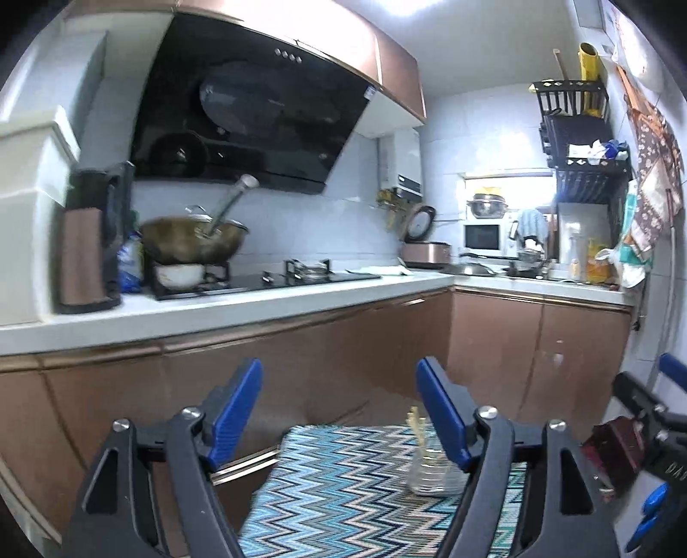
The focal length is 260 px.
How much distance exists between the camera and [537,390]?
87.0cm

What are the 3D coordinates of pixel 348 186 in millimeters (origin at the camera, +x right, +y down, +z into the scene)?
(48, -584, 1420)

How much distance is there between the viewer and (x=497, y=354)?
1.024 meters

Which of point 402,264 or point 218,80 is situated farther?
point 402,264

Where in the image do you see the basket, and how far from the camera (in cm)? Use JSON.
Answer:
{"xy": [430, 472], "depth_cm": 34.8}

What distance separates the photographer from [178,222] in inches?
19.76

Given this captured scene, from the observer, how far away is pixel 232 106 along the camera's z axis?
613 millimetres

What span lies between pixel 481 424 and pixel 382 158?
1719mm

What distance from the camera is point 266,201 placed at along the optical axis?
1089 mm

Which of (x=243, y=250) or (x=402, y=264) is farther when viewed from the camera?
(x=402, y=264)

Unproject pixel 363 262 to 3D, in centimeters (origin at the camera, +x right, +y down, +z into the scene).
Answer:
(13.9, -15.9, 155.6)

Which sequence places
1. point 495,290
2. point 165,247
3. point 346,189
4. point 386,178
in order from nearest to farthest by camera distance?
point 165,247, point 495,290, point 346,189, point 386,178

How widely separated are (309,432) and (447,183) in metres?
1.765

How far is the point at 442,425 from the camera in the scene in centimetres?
8.8

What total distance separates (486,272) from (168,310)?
1.266 meters

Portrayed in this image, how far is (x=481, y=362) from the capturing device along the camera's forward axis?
1.080 metres

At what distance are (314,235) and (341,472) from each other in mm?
1073

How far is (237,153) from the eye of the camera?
0.819 metres
